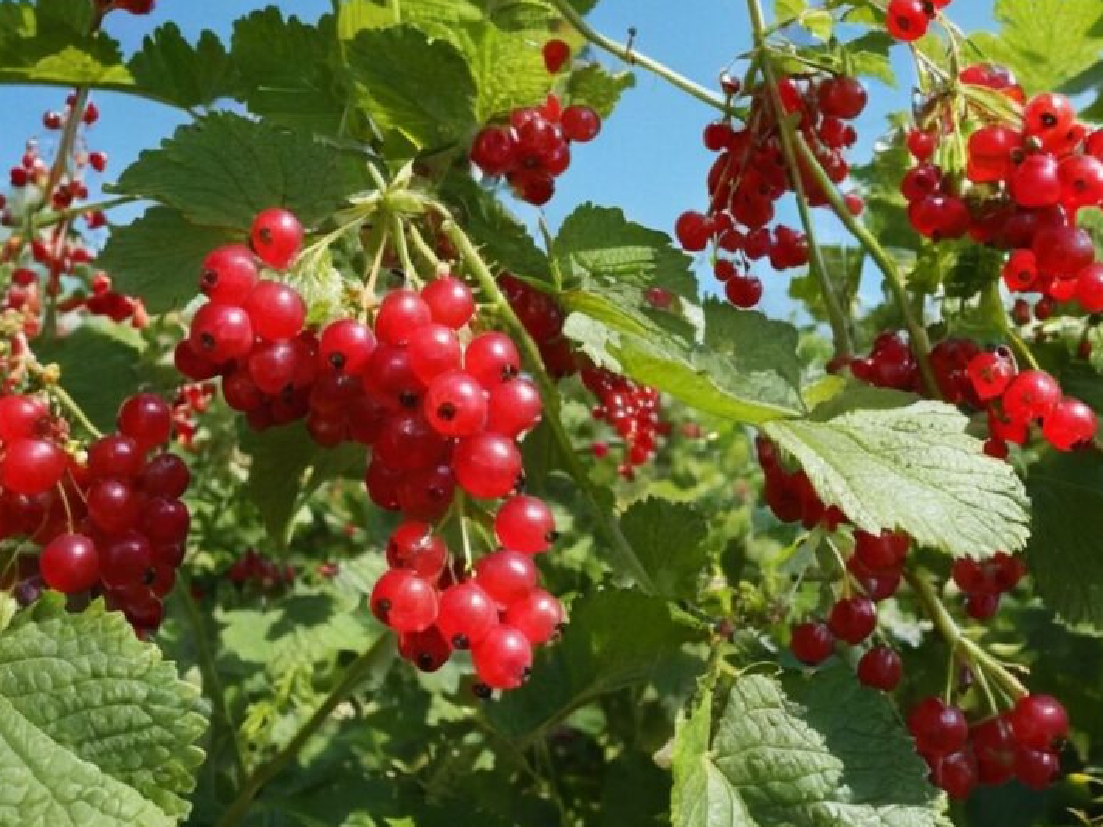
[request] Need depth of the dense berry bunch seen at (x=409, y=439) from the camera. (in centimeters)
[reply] roughly 25.3 cm
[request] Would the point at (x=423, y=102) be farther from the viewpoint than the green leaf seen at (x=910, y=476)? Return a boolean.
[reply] true
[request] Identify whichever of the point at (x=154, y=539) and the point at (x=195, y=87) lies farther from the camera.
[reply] the point at (x=195, y=87)
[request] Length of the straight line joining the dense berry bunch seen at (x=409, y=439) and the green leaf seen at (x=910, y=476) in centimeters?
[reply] roughly 9.6 cm
